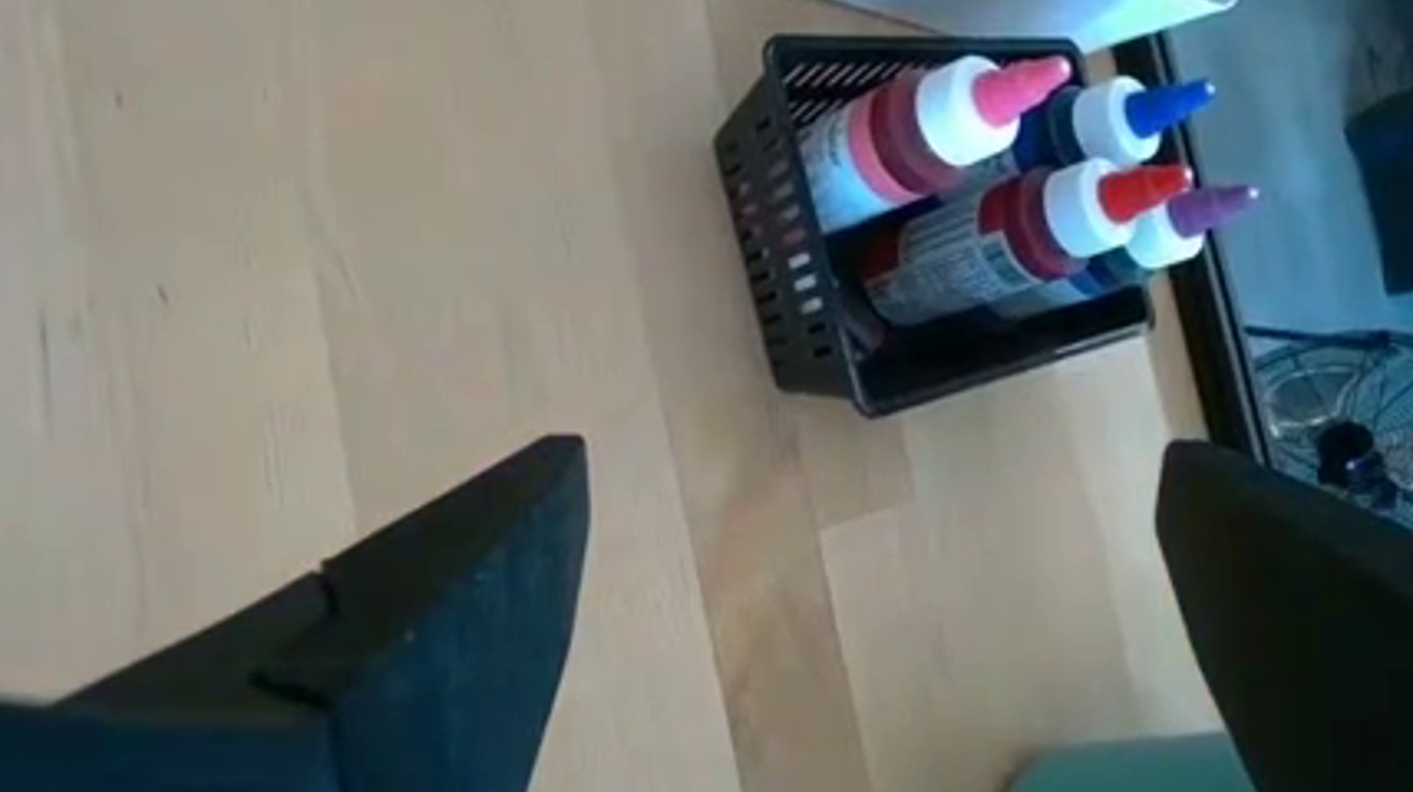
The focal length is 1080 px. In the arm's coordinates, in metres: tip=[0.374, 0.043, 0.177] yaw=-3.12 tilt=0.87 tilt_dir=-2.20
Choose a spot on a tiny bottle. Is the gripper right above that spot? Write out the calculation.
Tiny bottle: at (889, 146)
Spot straight below the gripper: (360, 565)
Offset right in the image ≈ 0.111 m
Offset up in the image ≈ 0.115 m
Image right, in the arm's axes = (cos(yaw), sin(yaw)) = (cos(-3.12), sin(-3.12)) = (-1.000, -0.022)
Image up, in the arm's axes = (-sin(yaw), cos(yaw)) = (0.022, -1.000)
Move = offset right × image right + offset up × image up = 0.111 × (-1.000, -0.022) + 0.115 × (0.022, -1.000) = (-0.108, -0.117) m
Target = tip + move = (0.374, 0.043) + (-0.108, -0.117) = (0.266, -0.074) m
Length of the move = √((-0.108)² + (-0.117)²) = 0.159 m
Lined up (within 0.02 m)? 0.159 ≥ 0.02, so no
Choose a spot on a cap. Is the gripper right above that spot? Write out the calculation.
Cap: at (1011, 90)
Spot straight below the gripper: (360, 565)
Offset right in the image ≈ 0.124 m
Offset up in the image ≈ 0.122 m
Image right, in the arm's axes = (cos(yaw), sin(yaw)) = (cos(-3.12), sin(-3.12)) = (-1.000, -0.022)
Image up, in the arm's axes = (-sin(yaw), cos(yaw)) = (0.022, -1.000)
Move = offset right × image right + offset up × image up = 0.124 × (-1.000, -0.022) + 0.122 × (0.022, -1.000) = (-0.121, -0.125) m
Target = tip + move = (0.374, 0.043) + (-0.121, -0.125) = (0.253, -0.082) m
Length of the move = √((-0.121)² + (-0.125)²) = 0.174 m
Lined up (within 0.02 m)? 0.174 ≥ 0.02, so no
